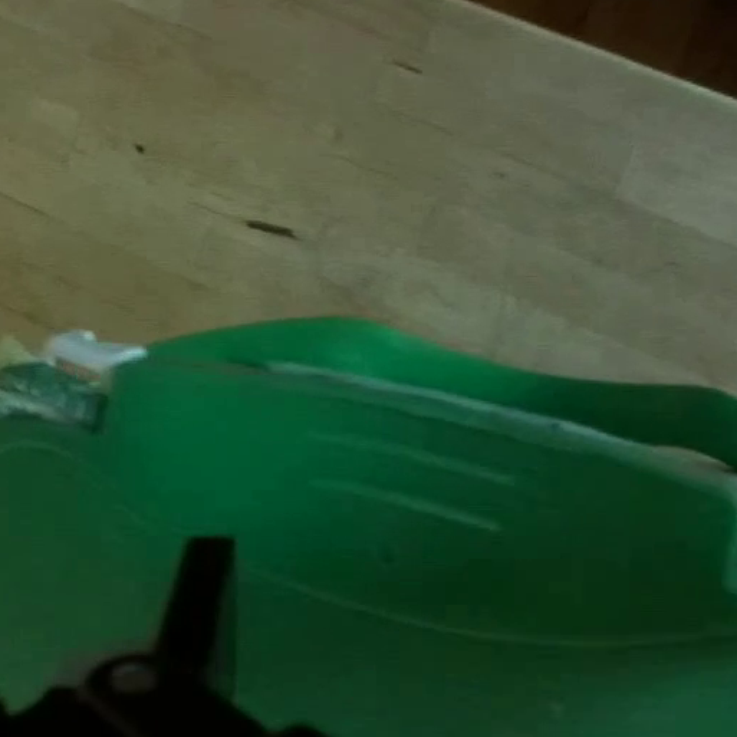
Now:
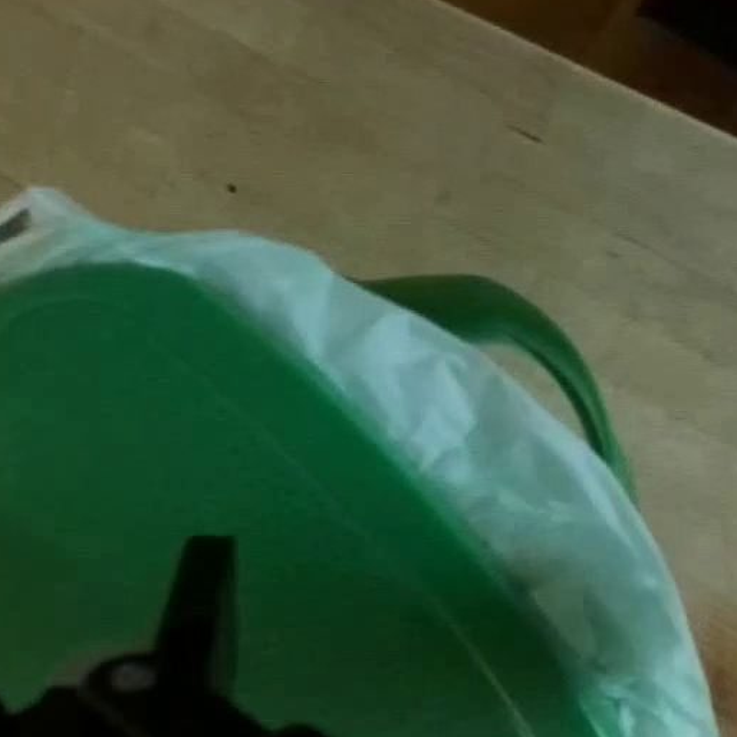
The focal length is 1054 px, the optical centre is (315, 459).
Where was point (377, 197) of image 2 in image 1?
[275, 143]
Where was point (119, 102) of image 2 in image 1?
[22, 76]
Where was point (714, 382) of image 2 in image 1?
[605, 286]
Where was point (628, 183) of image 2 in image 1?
[506, 104]
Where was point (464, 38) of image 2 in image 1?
out of view
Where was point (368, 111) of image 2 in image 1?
[257, 60]
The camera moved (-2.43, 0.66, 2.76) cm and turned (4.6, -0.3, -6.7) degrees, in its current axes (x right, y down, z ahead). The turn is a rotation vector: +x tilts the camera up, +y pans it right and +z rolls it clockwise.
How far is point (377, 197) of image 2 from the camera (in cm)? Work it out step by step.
Match in image 1: (275, 143)
Lens distortion: small
Without the rotation = (275, 143) rotated by (-4.6, 0.3, 6.7) degrees = (313, 231)
Disparity in x = 313 - 377 = -64 px
Pixels from centre = 313 - 315 = -2 px
Depth = (focal length · move right - pixels from centre · move ahead) / disparity = (1054 · (-2.43) - (-2) · 2.76) / (-64) = (-2561.22 - (-5.52)) / (-64) = -2555.7 / (-64) = 39.9 cm
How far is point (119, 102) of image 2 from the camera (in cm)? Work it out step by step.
Match in image 1: (22, 76)
Lens distortion: small
Without the rotation = (22, 76) rotated by (-4.6, 0.3, 6.7) degrees = (76, 140)
Disparity in x = 76 - 119 = -43 px
Pixels from centre = 76 - 315 = -239 px
Depth = (focal length · move right - pixels from centre · move ahead) / disparity = (1054 · (-2.43) - (-239) · 2.76) / (-43) = (-2561.22 - (-659.64)) / (-43) = -1901.58 / (-43) = 44.2 cm
